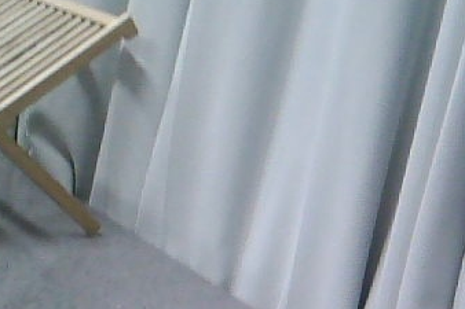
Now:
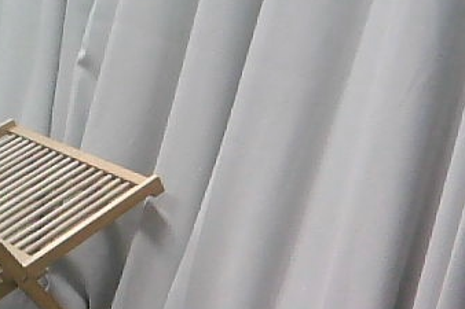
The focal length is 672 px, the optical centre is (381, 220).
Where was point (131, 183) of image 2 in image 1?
[101, 24]
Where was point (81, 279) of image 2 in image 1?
[63, 139]
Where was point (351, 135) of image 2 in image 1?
out of view
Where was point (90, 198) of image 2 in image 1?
[58, 43]
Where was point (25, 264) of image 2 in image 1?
out of view
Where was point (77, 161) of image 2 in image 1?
[44, 4]
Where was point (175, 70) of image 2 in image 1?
out of view
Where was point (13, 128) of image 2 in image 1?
out of view
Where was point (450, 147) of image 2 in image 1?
out of view
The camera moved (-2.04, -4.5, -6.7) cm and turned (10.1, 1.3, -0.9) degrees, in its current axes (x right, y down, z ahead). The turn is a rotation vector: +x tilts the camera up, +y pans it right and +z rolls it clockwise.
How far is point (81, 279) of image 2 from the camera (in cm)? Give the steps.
Match in image 1: (63, 139)
Lens distortion: small
With the camera's turn undone = (63, 139) rotated by (-10.1, -1.3, 0.9) degrees = (47, 253)
Shift in x = 47 - 81 = -34 px
Pixels from centre = 47 - 381 = -334 px
Depth = (focal length × move right - pixels from centre × move ahead) / shift = (672 × (-2.04) - (-334) × (-6.7)) / (-34) = (-1370.88 - 2237.8) / (-34) = -3608.68 / (-34) = 106.1 cm
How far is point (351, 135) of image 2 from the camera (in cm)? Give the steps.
Match in image 1: out of view, so can't triangulate
Estimated depth ≈ 82.2 cm
